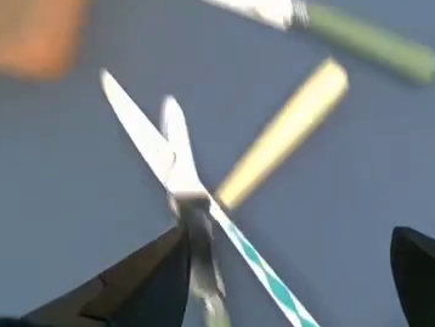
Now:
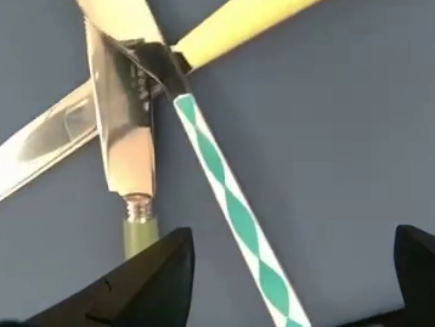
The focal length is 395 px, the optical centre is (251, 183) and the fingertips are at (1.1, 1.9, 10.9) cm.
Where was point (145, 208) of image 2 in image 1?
[218, 301]
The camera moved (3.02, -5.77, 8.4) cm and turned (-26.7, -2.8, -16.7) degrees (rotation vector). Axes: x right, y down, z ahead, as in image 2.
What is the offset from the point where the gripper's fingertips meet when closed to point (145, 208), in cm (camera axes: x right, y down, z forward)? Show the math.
Same point in image 1: (218, 301)
Lens distortion: small
With the camera's turn undone = (218, 301) rotated by (26.7, 2.8, 16.7) degrees = (233, 104)
Parallax in y = 104 - 208 = -104 px
Pixels from centre = 104 - 183 = -79 px
Depth = (focal length * move down - pixels from centre * move ahead) / parallax = (395 * (-5.77) - (-79) * 8.4) / (-104) = (-2279.15 - (-663.6)) / (-104) = -1615.55 / (-104) = 15.5 cm
Right of the camera = (x - centre x) * depth / focal length = (145 - 251) * 15.5 / 395 = -4.2 cm
Down from the camera = (y - centre y) * depth / focal length = (208 - 183) * 15.5 / 395 = 1.0 cm
From the fingertips = (right, down, depth) - fingertips = (-4.2, 1.0, 15.5) - (1.1, 1.9, 10.9) = (-5.3, -0.9, 4.6) cm
Between the fingers? no
